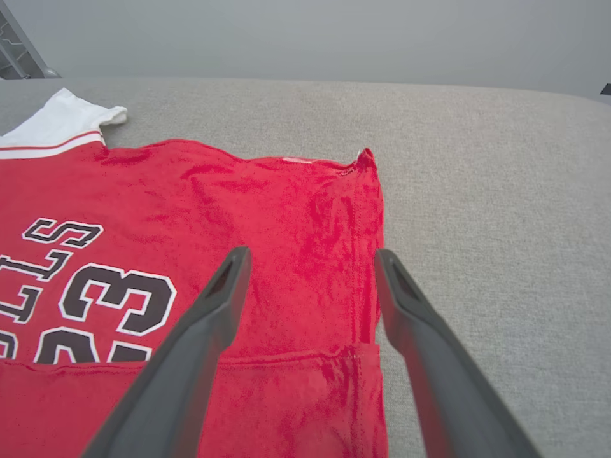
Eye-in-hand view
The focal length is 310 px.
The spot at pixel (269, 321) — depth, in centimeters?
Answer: Around 19.2 centimeters
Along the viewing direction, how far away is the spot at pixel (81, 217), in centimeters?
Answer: Around 24.0 centimeters
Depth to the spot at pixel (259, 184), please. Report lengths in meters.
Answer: Around 0.247 meters
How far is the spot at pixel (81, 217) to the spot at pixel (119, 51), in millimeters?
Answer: Around 518 millimeters
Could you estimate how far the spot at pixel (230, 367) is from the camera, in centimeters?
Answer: Around 17.8 centimeters
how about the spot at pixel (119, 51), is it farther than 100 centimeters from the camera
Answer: No
